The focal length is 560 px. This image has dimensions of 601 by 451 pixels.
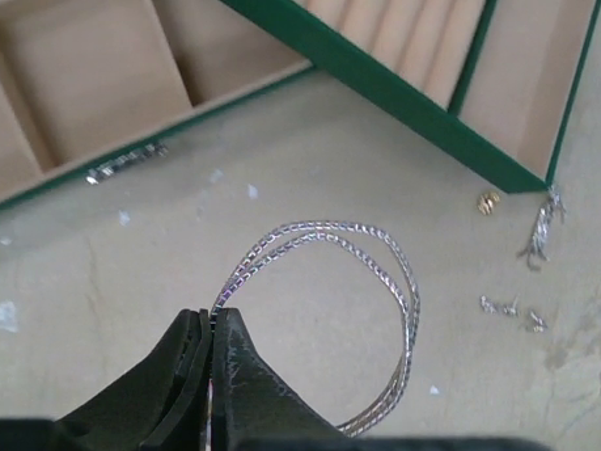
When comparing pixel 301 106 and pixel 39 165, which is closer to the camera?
pixel 39 165

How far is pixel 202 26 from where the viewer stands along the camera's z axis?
28.7 cm

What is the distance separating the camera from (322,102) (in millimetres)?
310

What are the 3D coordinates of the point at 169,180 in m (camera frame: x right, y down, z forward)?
(-0.071, -0.024, 0.299)

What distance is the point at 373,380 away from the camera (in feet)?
1.119

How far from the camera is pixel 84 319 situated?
29.9 cm

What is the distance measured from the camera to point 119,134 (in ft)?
0.936

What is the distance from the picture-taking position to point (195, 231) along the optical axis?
1.003 ft

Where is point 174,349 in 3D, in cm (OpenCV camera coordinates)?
(-2.4, 2.4, 10.7)

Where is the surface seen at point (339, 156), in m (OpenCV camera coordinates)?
(0.021, -0.038, 0.317)

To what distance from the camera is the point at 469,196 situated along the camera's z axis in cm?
33.7

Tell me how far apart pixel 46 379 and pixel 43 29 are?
0.614 feet

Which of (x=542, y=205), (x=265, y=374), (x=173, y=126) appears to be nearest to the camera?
(x=265, y=374)

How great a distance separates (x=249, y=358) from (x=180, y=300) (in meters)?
0.214

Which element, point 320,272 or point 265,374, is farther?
point 320,272

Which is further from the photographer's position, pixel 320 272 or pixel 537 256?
pixel 537 256

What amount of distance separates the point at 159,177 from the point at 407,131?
14.1 centimetres

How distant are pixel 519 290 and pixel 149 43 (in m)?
0.256

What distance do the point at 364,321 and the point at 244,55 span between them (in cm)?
16.5

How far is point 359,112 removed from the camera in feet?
1.036

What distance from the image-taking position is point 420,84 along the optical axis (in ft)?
0.782

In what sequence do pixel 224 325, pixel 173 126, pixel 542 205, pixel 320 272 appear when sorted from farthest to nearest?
pixel 542 205 > pixel 320 272 > pixel 173 126 > pixel 224 325

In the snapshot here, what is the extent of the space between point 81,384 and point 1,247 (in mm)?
88
